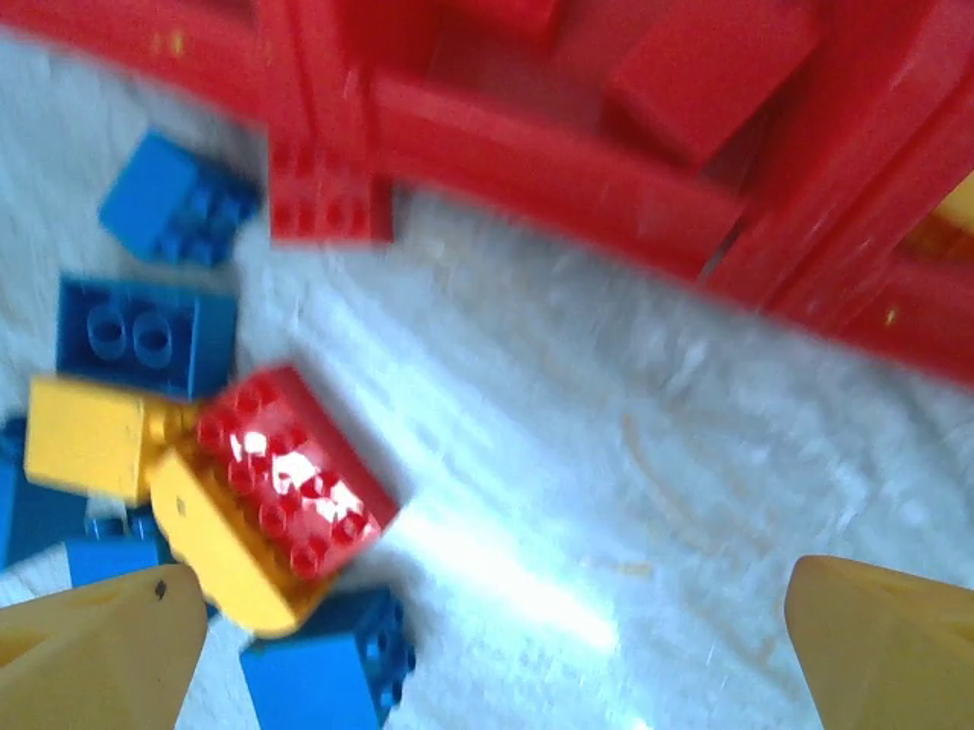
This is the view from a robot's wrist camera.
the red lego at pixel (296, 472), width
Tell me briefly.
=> The red lego at pixel (296, 472): about 0.035 m.
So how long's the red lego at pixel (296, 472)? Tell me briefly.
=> Maybe 0.062 m.
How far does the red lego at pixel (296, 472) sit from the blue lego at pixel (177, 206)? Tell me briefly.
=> Just about 0.083 m.
